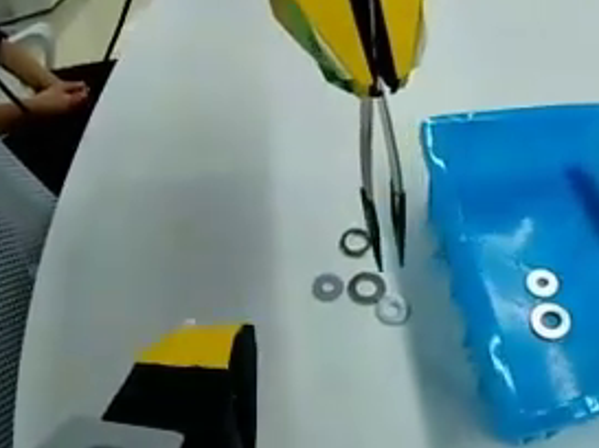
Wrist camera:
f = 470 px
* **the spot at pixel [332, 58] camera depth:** 114 millimetres
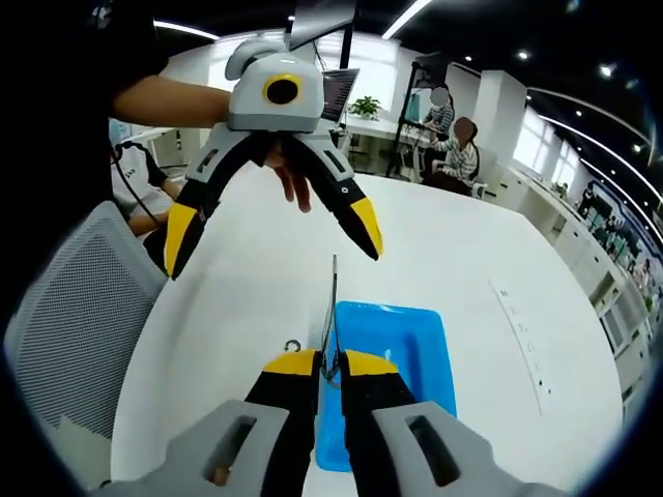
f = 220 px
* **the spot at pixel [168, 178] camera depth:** 726 millimetres
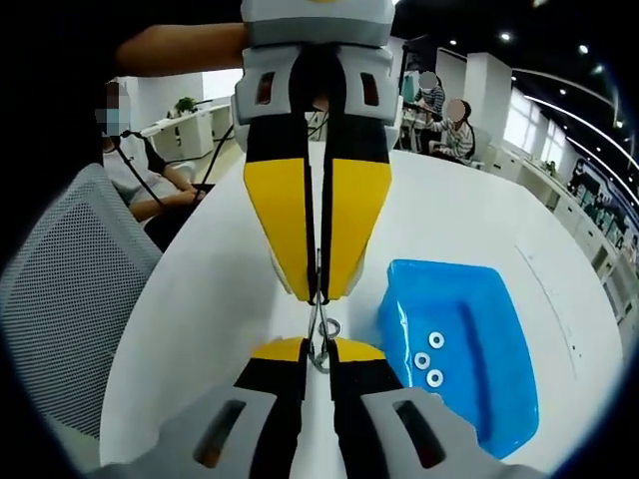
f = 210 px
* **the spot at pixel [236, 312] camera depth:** 173 millimetres
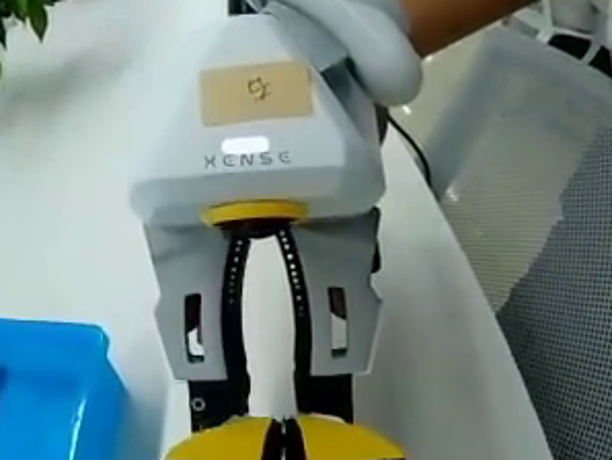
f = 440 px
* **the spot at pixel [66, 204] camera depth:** 379 millimetres
